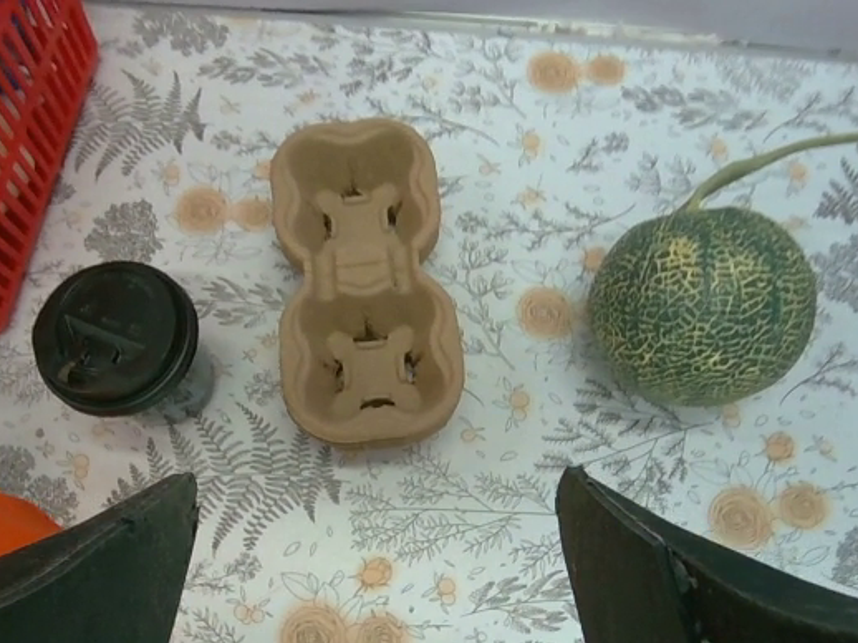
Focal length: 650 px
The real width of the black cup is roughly 9 cm.
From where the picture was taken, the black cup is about 35 cm away.
